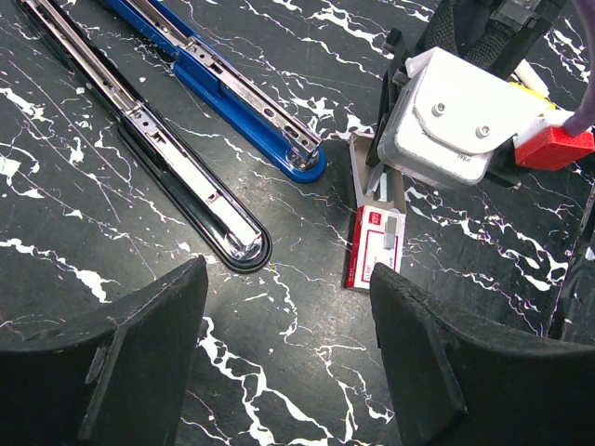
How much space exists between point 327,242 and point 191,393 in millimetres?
151

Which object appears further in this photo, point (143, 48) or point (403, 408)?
point (143, 48)

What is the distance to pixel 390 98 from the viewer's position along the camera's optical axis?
20.4 centimetres

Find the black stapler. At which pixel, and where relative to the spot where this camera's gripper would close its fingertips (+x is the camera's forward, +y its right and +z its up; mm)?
(139, 121), offset (118, -109, 96)

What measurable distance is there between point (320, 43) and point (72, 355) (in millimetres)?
351

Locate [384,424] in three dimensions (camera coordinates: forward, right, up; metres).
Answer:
(0.276, 0.071, -0.152)

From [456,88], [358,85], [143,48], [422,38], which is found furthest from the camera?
[358,85]

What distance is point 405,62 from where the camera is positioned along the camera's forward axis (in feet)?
0.580

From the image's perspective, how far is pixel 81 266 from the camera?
26.2cm

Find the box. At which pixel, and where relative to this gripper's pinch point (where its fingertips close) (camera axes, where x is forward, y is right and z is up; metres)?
[376, 242], offset (0.141, 0.070, 0.006)

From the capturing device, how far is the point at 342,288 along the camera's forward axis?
11.56 inches

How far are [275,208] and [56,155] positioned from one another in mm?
173

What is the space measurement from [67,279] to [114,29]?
213 mm

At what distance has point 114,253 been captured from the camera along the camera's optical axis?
26.8 cm

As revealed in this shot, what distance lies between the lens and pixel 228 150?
0.303m

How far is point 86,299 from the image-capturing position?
25.7 centimetres

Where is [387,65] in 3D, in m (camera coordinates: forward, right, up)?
(0.353, 0.094, 0.156)

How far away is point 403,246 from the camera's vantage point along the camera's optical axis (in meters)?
0.312

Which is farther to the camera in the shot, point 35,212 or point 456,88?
point 35,212
